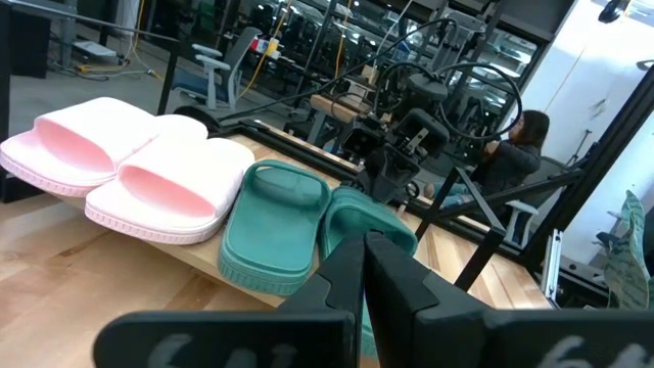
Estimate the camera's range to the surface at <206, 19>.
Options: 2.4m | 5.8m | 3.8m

3.8m

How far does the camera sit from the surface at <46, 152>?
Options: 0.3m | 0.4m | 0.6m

0.3m

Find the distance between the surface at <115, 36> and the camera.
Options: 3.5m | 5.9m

3.5m

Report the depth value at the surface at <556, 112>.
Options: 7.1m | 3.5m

3.5m

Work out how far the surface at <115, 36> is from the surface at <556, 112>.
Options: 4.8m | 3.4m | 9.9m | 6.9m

4.8m

